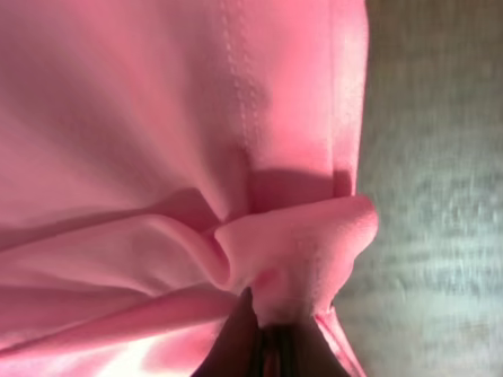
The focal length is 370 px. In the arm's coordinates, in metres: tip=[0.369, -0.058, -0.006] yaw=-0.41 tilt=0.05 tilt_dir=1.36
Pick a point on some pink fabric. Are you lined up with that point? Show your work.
Pink fabric: at (135, 96)
Where the gripper would land: (269, 296)
Offset right in the picture ≈ -0.029 m
Offset up in the picture ≈ 0.054 m
Picture right, in the arm's axes = (cos(yaw), sin(yaw)) = (cos(-0.41), sin(-0.41)) = (0.917, -0.399)
Picture up, in the arm's axes = (-sin(yaw), cos(yaw)) = (0.399, 0.917)
Move = offset right * picture right + offset up * picture up = -0.029 * (0.917, -0.399) + 0.054 * (0.399, 0.917) = (-0.005, 0.061) m
New position = tip + move = (0.369, -0.058) + (-0.005, 0.061) = (0.364, 0.003) m
Distance to move = sqrt((-0.005)^2 + 0.061^2) = 0.061 m
Lined up (within 0.02 m)? 0.061 >= 0.02, so no
